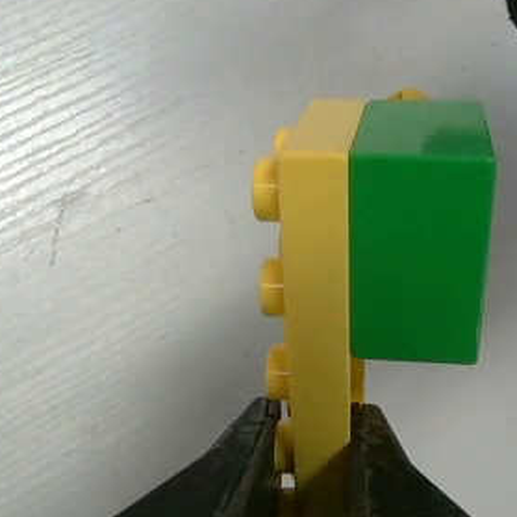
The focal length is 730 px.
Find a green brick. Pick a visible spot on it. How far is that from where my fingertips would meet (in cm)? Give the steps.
Where the fingertips would meet: at (317, 417), depth ≈ 14.9 cm
Green brick: at (421, 156), depth ≈ 9.5 cm
Forward = object depth - fingertip depth = 9.5 - 14.9 = -5.4 cm
Right of the fingertips ≈ 1.5 cm
Down from the fingertips ≈ -4.0 cm
Distance = √(forward² + right² + down²) = √((-5.4)² + 1.5² + (-4.0)²) = 6.9 cm
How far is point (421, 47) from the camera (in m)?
0.294
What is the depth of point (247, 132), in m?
0.263
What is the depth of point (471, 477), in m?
0.306
